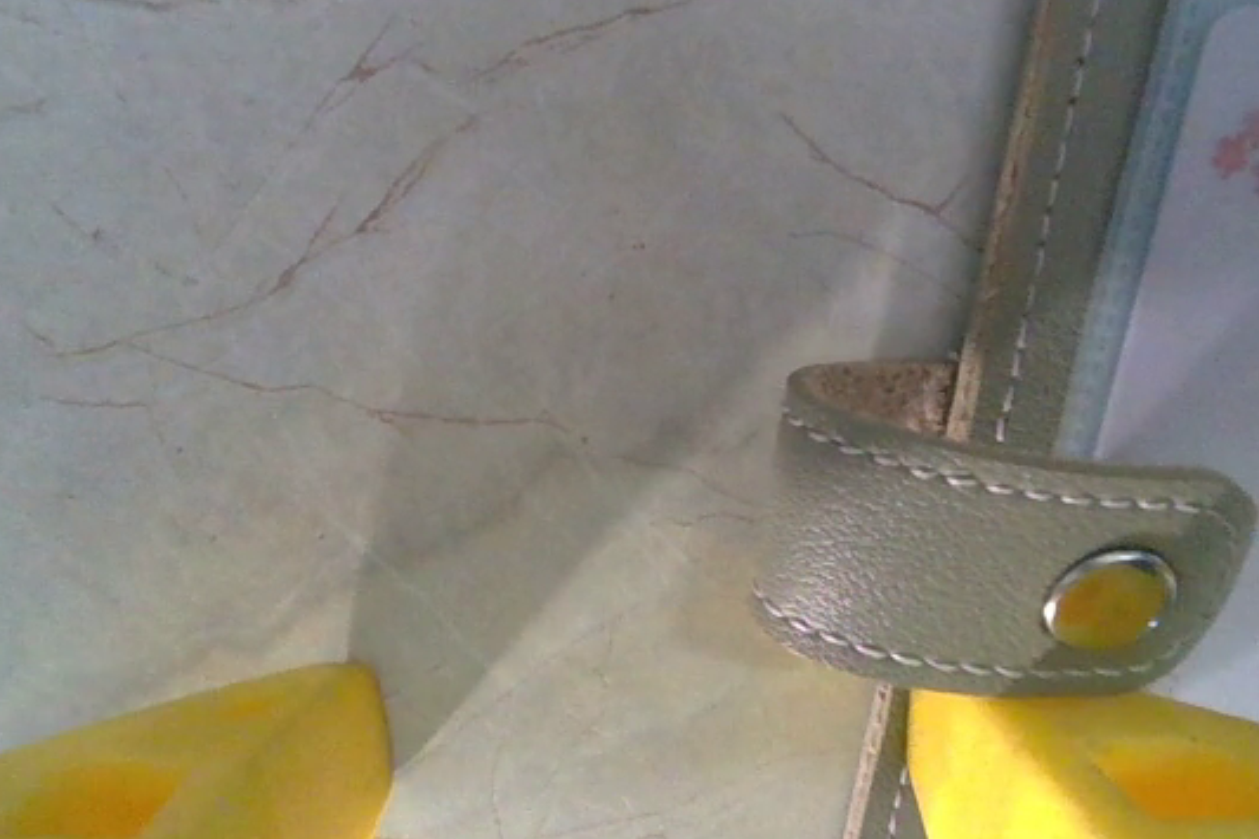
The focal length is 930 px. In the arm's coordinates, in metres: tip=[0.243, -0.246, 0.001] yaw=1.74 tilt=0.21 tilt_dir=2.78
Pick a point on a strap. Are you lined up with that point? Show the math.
Strap: at (924, 549)
Where the gripper would land: (639, 697)
Offset right in the image ≈ 0.018 m
Offset up in the image ≈ 0.027 m
Image right, in the arm's axes = (cos(yaw), sin(yaw)) = (cos(1.74), sin(1.74)) = (-0.168, 0.986)
Image up, in the arm's axes = (-sin(yaw), cos(yaw)) = (-0.986, -0.168)
Move = offset right × image right + offset up × image up = 0.018 × (-0.168, 0.986) + 0.027 × (-0.986, -0.168) = (-0.030, 0.013) m
Goal = tip + move = (0.243, -0.246) + (-0.030, 0.013) = (0.213, -0.233) m
Length of the move = √((-0.030)² + 0.013²) = 0.033 m
Lined up (within 0.02 m)? 0.033 ≥ 0.02, so no
